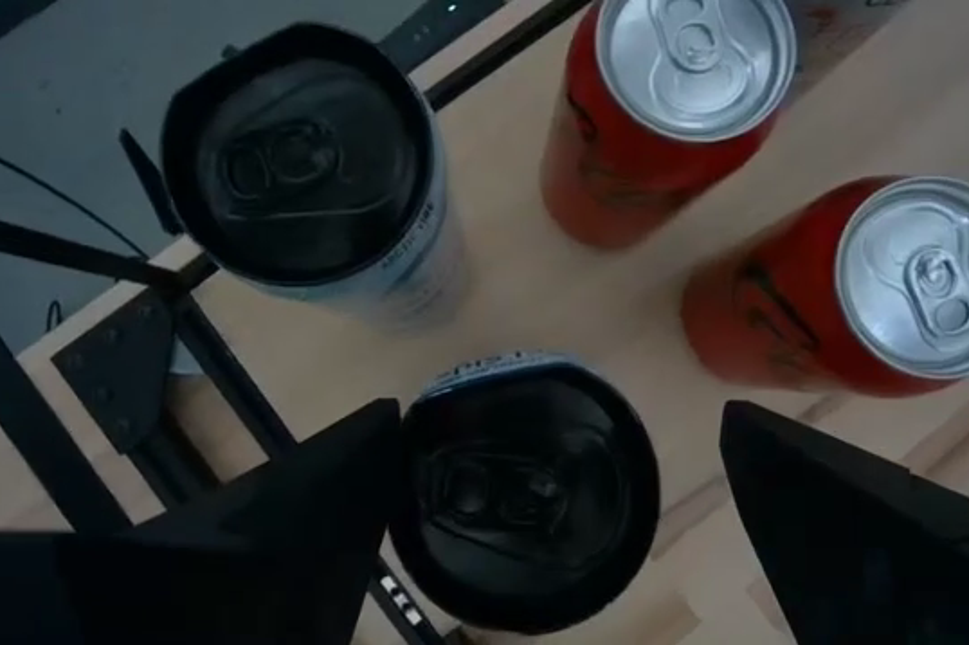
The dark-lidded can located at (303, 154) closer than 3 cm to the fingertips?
nope
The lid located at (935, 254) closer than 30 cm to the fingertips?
yep
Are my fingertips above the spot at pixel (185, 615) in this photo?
yep
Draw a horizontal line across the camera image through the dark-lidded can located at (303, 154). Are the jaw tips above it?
nope
